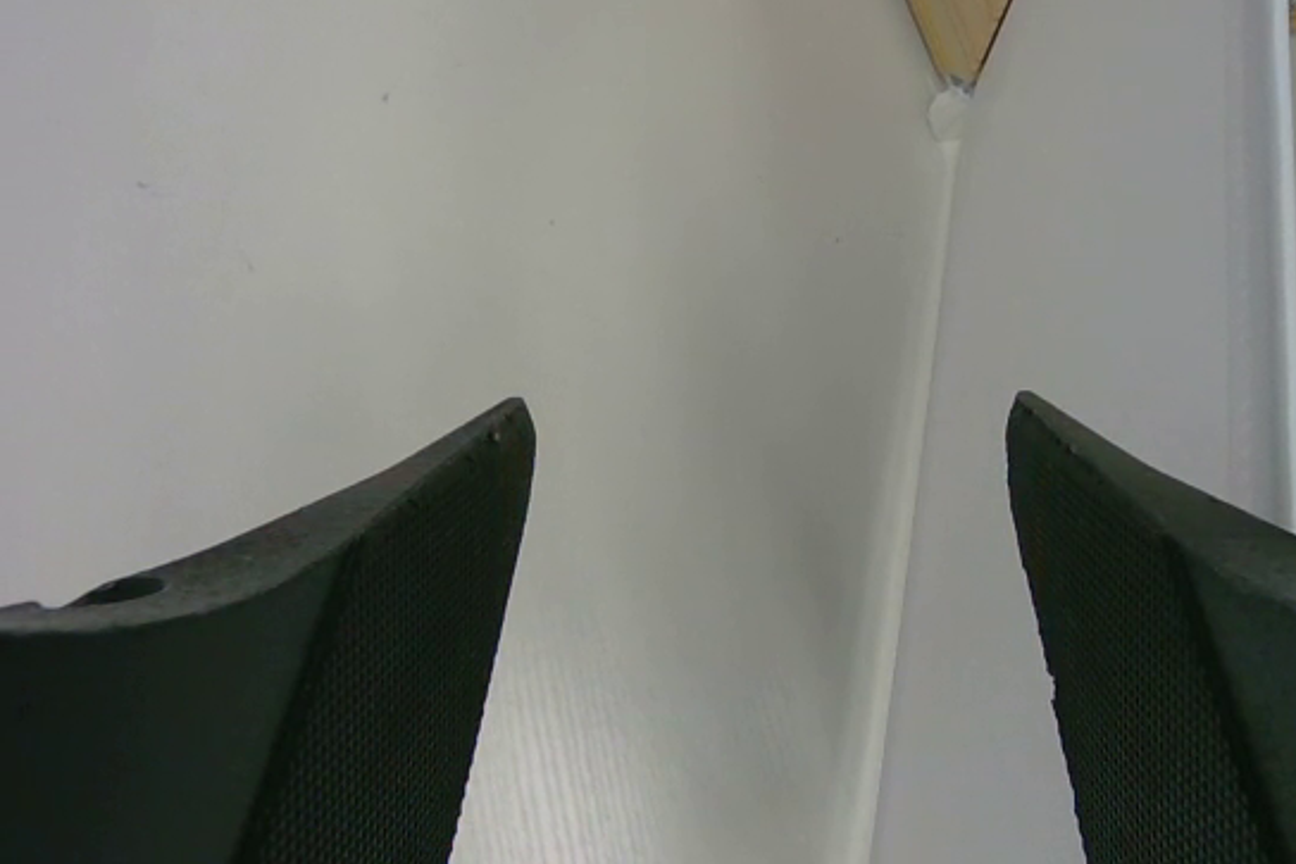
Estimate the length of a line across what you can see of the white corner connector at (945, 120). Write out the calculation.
Real size ≈ 3.2 cm
Edges: (940, 141), (954, 84)
Size in the image = √((954 − 940)² + (141 − 84)²) = 59 px
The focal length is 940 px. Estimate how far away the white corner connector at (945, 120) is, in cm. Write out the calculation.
Distance from the camera = focal length × real size ÷ size in the image = 940 × 3.2 ÷ 59 = 51.0 cm
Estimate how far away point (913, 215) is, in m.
0.50
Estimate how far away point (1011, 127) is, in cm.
39.3
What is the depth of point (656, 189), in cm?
49.9
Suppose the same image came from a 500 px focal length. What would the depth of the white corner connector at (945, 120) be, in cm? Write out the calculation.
Distance from the camera = focal length × real size ÷ size in the image = 500 × 3.2 ÷ 59 = 27.1 cm
